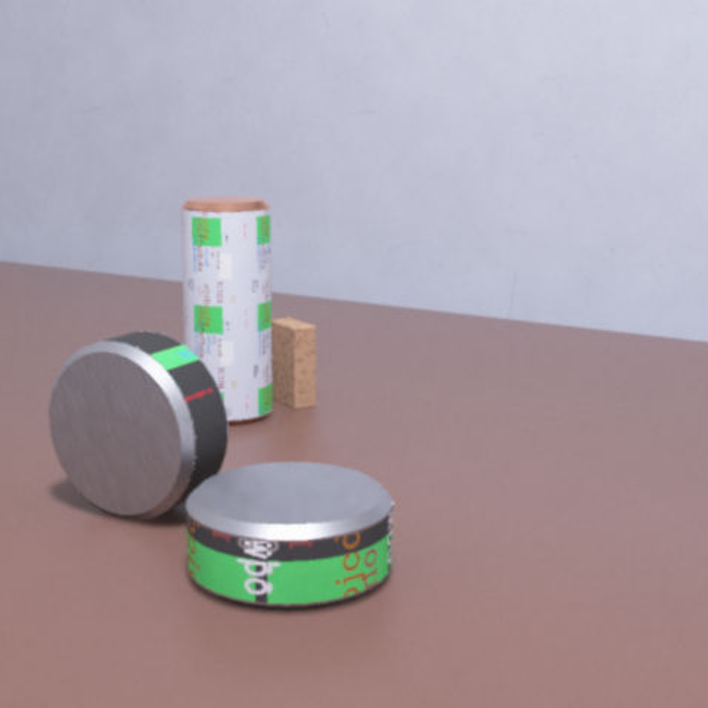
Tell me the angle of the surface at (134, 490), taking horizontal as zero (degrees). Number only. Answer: 90
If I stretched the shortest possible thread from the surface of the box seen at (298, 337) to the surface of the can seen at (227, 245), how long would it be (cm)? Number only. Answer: 1.5
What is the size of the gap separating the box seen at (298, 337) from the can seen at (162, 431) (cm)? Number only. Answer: 17.3
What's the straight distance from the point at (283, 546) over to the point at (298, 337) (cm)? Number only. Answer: 29.6
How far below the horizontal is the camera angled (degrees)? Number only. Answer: 13
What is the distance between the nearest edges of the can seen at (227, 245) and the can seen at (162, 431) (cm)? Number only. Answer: 11.5
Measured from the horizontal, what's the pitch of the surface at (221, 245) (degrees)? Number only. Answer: 90
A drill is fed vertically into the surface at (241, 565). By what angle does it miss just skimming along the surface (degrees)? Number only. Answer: 0
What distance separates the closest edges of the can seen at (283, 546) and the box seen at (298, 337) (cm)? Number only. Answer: 20.8
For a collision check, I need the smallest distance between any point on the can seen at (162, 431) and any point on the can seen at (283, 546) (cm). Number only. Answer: 1.7
